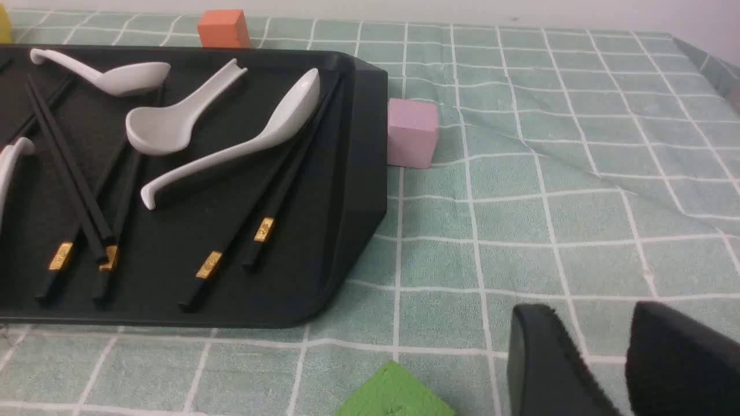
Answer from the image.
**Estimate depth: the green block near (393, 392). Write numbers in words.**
nine inches

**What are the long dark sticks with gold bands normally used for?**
They are chopsticks, used in pairs for picking up and eating food.

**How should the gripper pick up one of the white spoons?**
Grasp it gently by the handle, in case it is breakable.

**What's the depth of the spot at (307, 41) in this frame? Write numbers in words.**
twenty-three inches

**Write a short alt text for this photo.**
A black tray of white spoons and dark chopsticks sits on a green checked cloth, with a few colored blocks around it.

